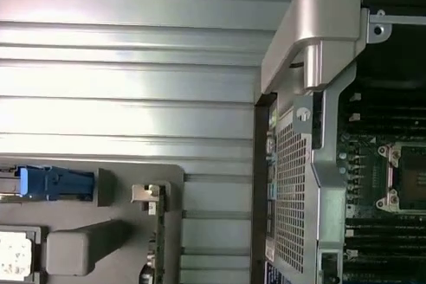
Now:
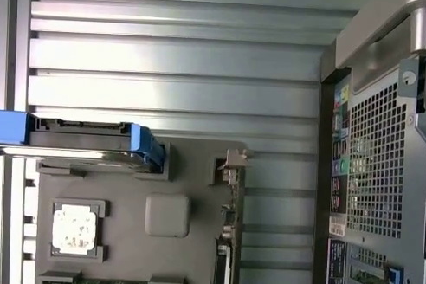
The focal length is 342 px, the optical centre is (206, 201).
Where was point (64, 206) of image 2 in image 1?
[0, 233]
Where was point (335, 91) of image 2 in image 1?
[269, 113]
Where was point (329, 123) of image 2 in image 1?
[263, 145]
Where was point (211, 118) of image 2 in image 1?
[148, 142]
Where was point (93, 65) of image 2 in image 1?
[29, 91]
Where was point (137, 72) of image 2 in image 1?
[73, 97]
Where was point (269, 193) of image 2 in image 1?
[208, 215]
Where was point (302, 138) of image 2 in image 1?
[239, 160]
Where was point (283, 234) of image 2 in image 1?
[222, 256]
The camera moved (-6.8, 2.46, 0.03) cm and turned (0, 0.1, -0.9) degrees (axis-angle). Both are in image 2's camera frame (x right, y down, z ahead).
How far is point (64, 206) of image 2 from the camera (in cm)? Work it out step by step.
In image 1: (0, 233)
Lens distortion: small
Without the rotation = (0, 233) rotated by (0, -0.1, 0.9) degrees = (-1, 230)
Disparity in x = -1 - 64 = -65 px
Pixels from centre = -1 - 206 = -207 px
Depth = (focal length * move right - pixels from centre * move ahead) / disparity = (342 * (-6.8) - (-207) * 0.03) / (-65) = (-2325.6 - (-6.21)) / (-65) = -2319.39 / (-65) = 35.7 cm
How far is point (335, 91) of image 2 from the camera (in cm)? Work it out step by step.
In image 1: (269, 113)
Lens distortion: small
Without the rotation = (269, 113) rotated by (0, -0.1, 0.9) degrees = (270, 114)
Disparity in x = 270 - 335 = -65 px
Pixels from centre = 270 - 206 = 64 px
Depth = (focal length * move right - pixels from centre * move ahead) / disparity = (342 * (-6.8) - 64 * 0.03) / (-65) = (-2325.6 - 1.92) / (-65) = -2327.52 / (-65) = 35.8 cm
